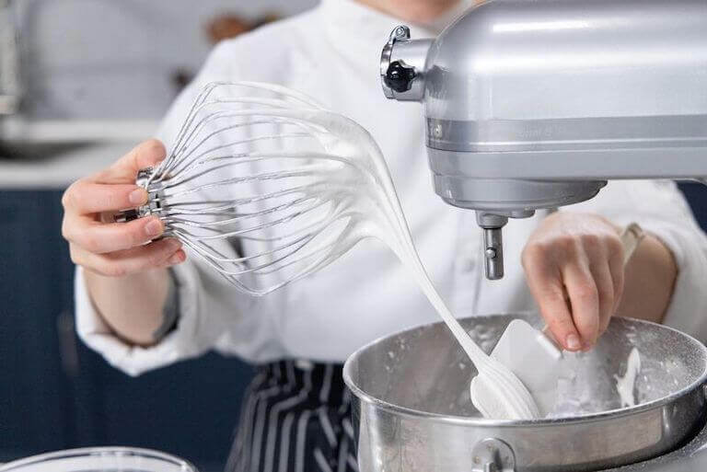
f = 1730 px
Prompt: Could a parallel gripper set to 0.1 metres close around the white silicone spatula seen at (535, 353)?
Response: yep

